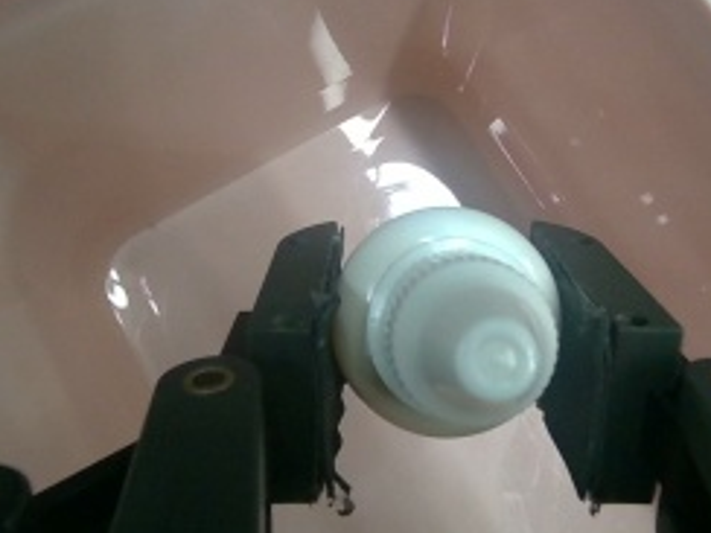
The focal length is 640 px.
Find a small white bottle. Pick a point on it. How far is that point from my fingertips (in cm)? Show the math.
Where the fingertips would meet: at (430, 275), depth ≈ 11.2 cm
Small white bottle: at (444, 324), depth ≈ 7.5 cm
Ahead = object depth − fingertip depth = 7.5 − 11.2 = -3.7 cm
Right of the fingertips ≈ -0.1 cm
Down from the fingertips ≈ 0.4 cm
Straight-line distance = √(ahead² + right² + down²) = √((-3.7)² + (-0.1)² + 0.4²) = 3.7 cm
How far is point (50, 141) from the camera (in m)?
0.152
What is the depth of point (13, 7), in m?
0.115
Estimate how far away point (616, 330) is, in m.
0.074
